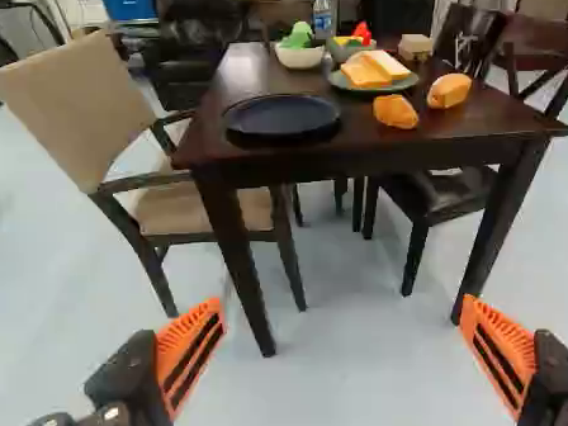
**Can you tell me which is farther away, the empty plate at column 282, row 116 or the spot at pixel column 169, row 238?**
the spot at pixel column 169, row 238

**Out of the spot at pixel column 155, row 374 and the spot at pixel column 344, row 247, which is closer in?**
the spot at pixel column 155, row 374

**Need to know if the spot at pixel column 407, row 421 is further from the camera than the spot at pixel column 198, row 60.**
no

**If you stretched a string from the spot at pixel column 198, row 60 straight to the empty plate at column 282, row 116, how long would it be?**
99 in

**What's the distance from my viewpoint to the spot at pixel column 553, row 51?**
31 in

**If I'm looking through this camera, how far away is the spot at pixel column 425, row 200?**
35 in

